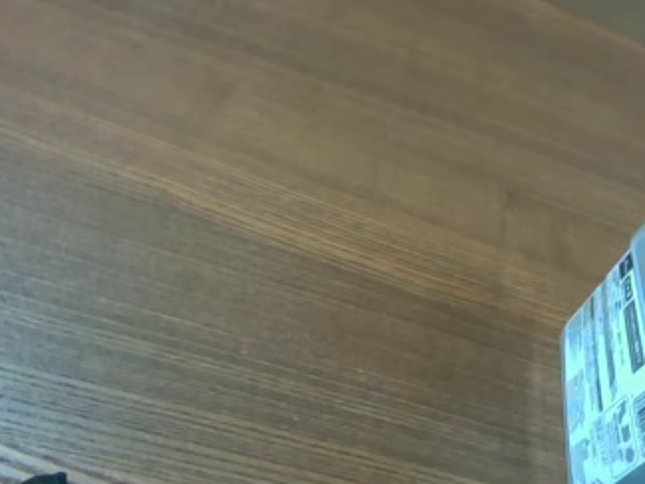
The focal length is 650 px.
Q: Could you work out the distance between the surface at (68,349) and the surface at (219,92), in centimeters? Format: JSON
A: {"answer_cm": 17.1}
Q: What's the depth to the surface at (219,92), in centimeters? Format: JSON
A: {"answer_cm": 35.5}
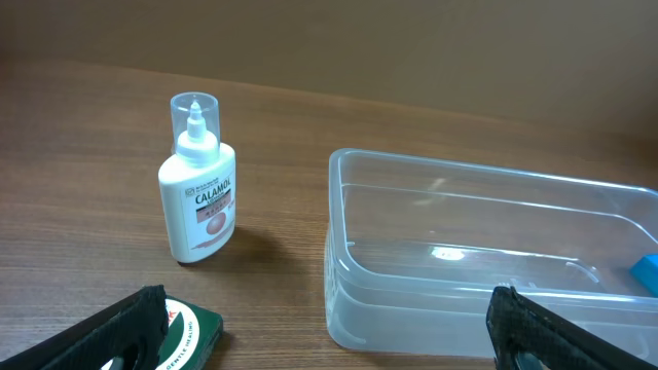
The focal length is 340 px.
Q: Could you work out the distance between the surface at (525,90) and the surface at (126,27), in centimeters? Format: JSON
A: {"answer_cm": 68.7}
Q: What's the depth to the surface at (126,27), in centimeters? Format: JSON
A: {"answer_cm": 51.5}
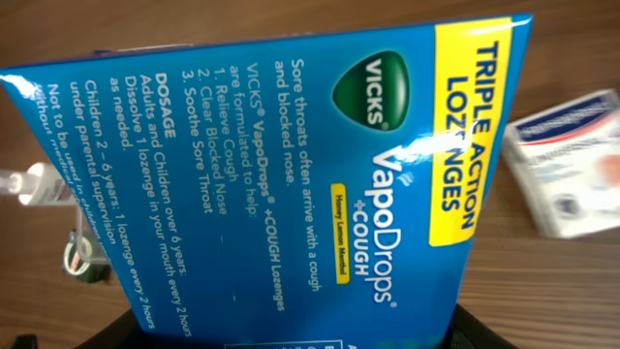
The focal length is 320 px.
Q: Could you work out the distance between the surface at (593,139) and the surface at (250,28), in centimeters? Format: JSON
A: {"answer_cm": 39.2}
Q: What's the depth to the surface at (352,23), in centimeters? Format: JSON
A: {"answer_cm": 37.8}
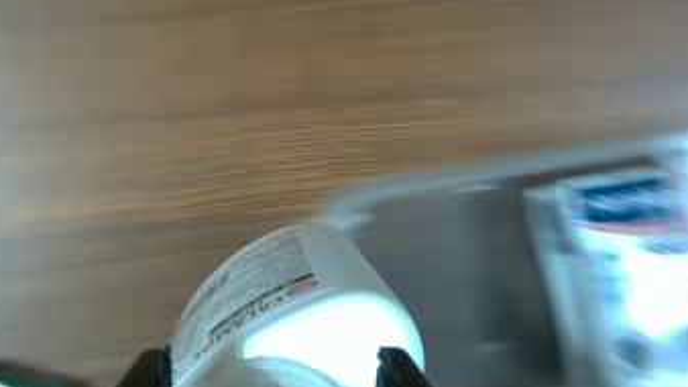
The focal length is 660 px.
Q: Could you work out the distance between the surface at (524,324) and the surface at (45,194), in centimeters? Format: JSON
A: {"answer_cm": 25.2}
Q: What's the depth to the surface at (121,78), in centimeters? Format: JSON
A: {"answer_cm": 32.2}
